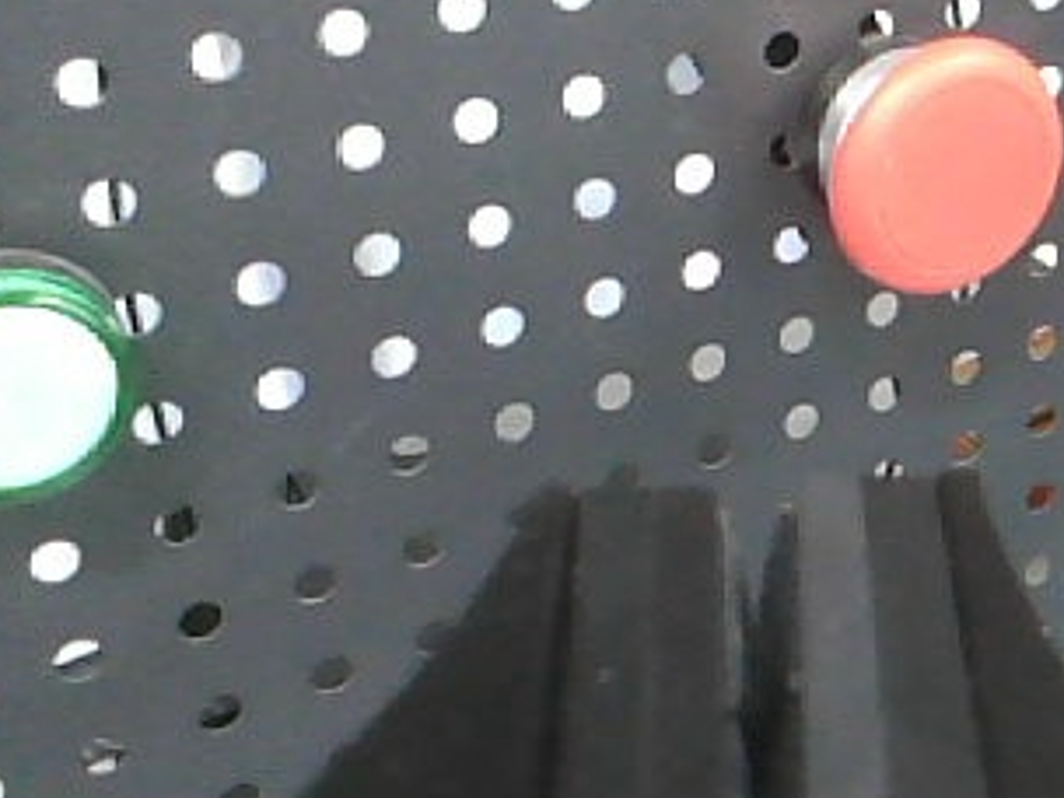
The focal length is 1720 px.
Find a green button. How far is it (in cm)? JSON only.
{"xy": [5, 386], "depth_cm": 20.7}
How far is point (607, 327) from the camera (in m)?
0.256
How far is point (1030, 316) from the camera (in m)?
0.294
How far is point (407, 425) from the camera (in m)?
0.247
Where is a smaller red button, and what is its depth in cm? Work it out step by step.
Position in the image: (939, 162)
Endpoints: (915, 42), (975, 284)
Size in the image = √((975 - 915)² + (284 - 42)²) = 249 px
True size ≈ 3.8 cm
Distance from the camera = focal length · true size / size in the image = 1720 · 3.8 / 249 = 26.2 cm
